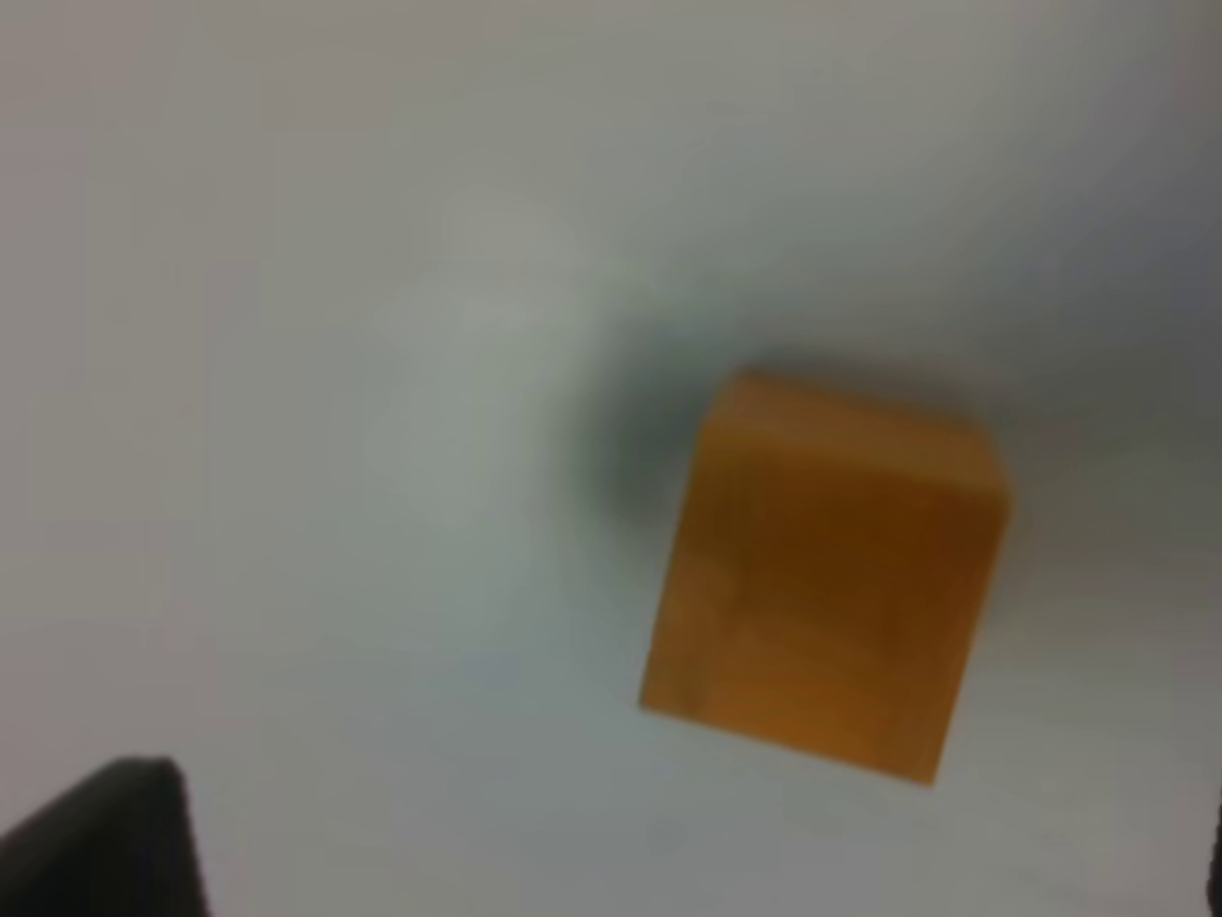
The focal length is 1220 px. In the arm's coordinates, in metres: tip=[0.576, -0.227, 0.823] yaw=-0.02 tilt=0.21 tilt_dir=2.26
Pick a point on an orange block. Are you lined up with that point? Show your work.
Orange block: at (846, 517)
Where the gripper would land: (722, 672)
Gap right in the picture ≈ 0.015 m
Gap up in the picture ≈ 0.020 m
Picture right, in the arm's axes = (cos(yaw), sin(yaw)) = (cos(-0.02), sin(-0.02)) = (1.000, -0.020)
Picture up, in the arm's axes = (-sin(yaw), cos(yaw)) = (0.020, 1.000)
Move = gap right · picture right + gap up · picture up = 0.015 · (1.000, -0.020) + 0.020 · (0.020, 1.000) = (0.015, 0.020) m
Goal = tip + move = (0.576, -0.227) + (0.015, 0.020) = (0.591, -0.207) m
Length of the move = √(0.015² + 0.020²) = 0.025 m
Lined up (within 0.02 m)? 0.025 ≥ 0.02, so no
